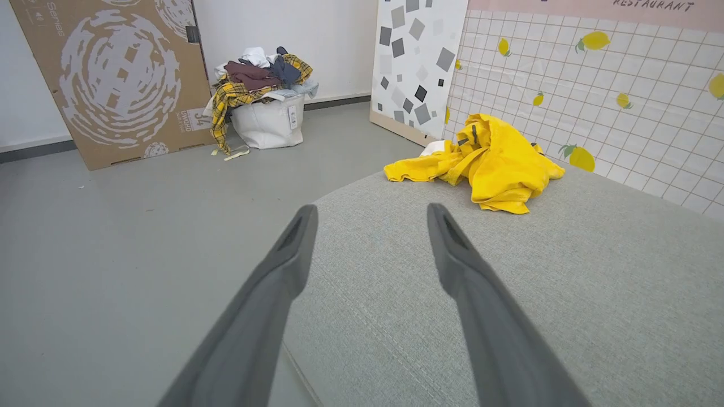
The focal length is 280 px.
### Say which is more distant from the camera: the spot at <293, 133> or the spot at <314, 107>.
The spot at <314, 107>, I'd say.

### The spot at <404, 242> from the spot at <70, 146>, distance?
Estimated: 174.7 centimetres.

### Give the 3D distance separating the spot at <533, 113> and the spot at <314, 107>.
approx 136.5 centimetres

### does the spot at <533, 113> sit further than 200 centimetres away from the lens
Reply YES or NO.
NO

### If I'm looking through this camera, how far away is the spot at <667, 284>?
It's roughly 25.4 centimetres from the lens.

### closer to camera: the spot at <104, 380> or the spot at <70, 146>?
the spot at <104, 380>

